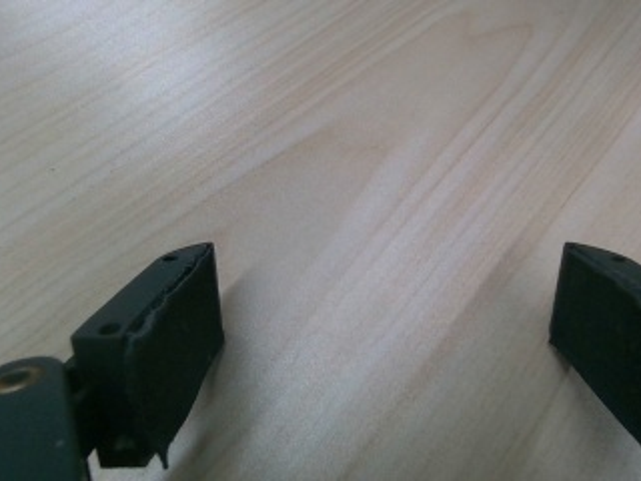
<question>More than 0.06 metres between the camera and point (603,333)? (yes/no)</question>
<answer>Yes.</answer>
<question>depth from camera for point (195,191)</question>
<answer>~0.127 metres.</answer>
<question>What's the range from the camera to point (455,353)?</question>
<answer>~0.101 metres.</answer>
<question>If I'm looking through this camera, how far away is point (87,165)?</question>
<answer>~0.133 metres.</answer>
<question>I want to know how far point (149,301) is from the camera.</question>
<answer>~0.066 metres.</answer>
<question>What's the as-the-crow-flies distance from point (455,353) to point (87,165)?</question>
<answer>~0.118 metres.</answer>
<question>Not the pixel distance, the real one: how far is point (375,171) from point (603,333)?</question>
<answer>~0.074 metres.</answer>
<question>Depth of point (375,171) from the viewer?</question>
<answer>~0.127 metres.</answer>
